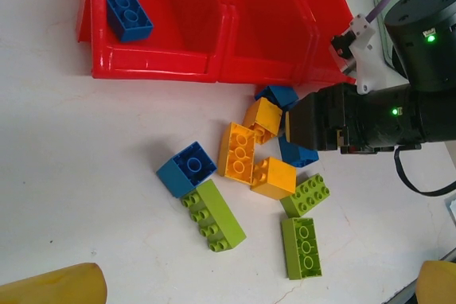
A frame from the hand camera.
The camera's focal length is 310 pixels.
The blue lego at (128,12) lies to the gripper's left.
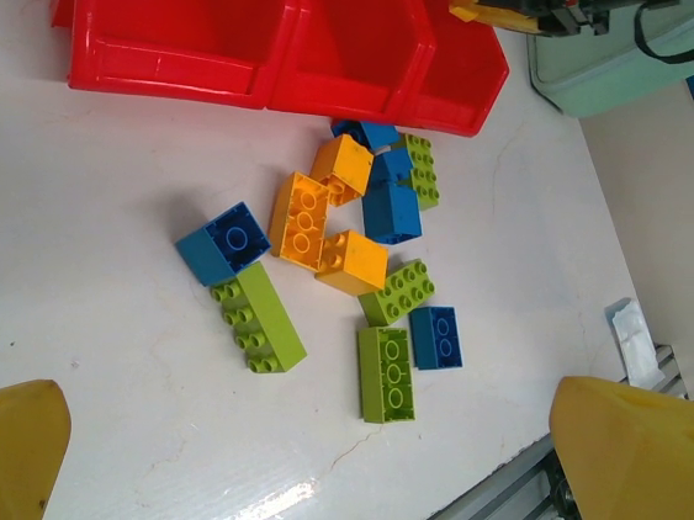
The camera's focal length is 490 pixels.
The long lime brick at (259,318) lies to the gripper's left.
